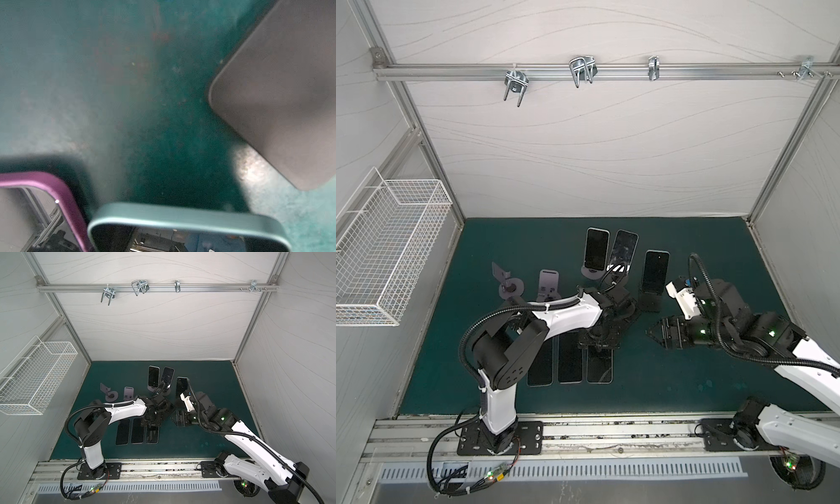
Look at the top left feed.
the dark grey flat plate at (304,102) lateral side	Right
